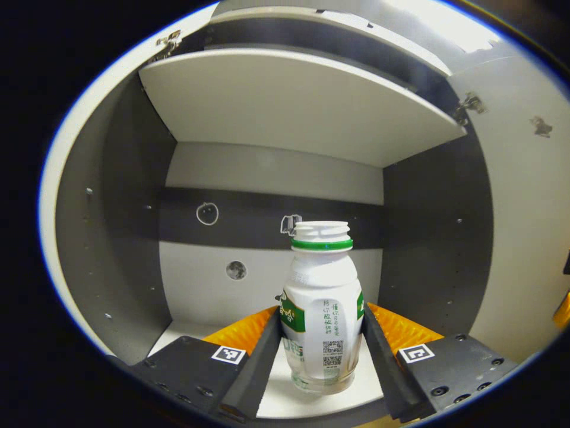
Input: Any white bottle in view?
Output: yes
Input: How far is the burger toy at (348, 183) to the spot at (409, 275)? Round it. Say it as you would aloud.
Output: no burger toy in view
Input: How much distance lies between the spot at (235, 224) and the spot at (320, 293), point to point? Round it. Say it as you would aloud.
Output: twenty-eight centimetres
